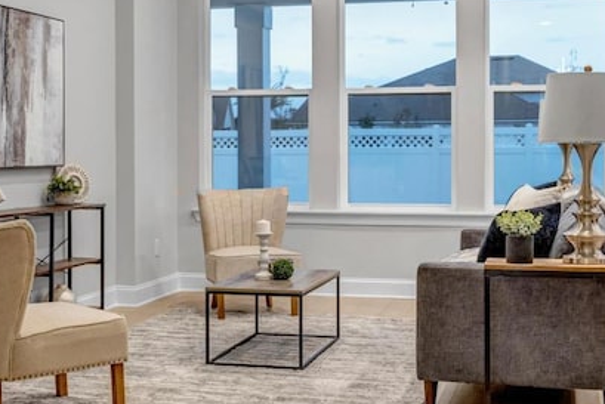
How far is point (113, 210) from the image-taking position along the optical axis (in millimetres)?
6554

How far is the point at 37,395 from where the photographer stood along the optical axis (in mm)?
4135

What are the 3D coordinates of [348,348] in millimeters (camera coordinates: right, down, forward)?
(245, 784, 5116)

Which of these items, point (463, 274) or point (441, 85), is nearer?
point (463, 274)

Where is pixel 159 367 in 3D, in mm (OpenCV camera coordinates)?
(-708, 815, 4686)

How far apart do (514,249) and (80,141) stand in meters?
3.39

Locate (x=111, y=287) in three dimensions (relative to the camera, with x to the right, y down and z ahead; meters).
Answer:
(-1.33, 0.60, 6.58)

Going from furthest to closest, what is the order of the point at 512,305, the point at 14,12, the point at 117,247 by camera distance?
the point at 117,247 → the point at 14,12 → the point at 512,305

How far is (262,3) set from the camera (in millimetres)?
7250

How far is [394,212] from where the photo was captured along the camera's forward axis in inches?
274

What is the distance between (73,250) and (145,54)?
1586mm

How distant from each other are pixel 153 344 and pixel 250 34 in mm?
2943

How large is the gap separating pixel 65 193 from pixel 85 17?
1.26 m

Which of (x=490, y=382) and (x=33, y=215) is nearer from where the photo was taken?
(x=490, y=382)

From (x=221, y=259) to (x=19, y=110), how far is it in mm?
1546

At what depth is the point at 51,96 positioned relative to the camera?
5660 millimetres

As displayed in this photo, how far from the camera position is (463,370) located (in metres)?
3.78

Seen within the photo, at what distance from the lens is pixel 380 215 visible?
6.96m

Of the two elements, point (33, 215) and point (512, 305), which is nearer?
point (512, 305)

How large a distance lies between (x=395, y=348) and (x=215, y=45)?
321 cm

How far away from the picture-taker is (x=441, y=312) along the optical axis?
379 centimetres

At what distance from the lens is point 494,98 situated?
685cm

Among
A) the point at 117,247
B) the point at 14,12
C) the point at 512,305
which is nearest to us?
the point at 512,305
